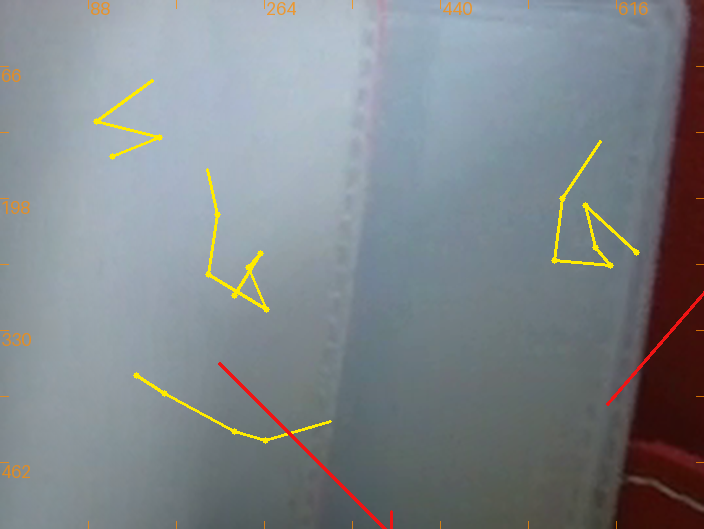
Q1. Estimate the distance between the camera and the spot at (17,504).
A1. Roughly 11.1 cm.

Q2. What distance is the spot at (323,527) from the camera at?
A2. Roughly 10.0 cm.

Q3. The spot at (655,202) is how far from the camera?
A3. Roughly 8.7 cm.

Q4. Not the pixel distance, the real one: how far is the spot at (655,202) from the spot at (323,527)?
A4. Roughly 4.3 cm.

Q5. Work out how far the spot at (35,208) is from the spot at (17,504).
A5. Roughly 3.3 cm.

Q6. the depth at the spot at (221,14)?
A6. Roughly 9.6 cm.

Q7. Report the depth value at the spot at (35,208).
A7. Roughly 10.6 cm.

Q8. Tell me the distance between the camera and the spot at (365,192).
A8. Roughly 9.4 cm.

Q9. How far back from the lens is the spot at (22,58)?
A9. Roughly 10.5 cm.

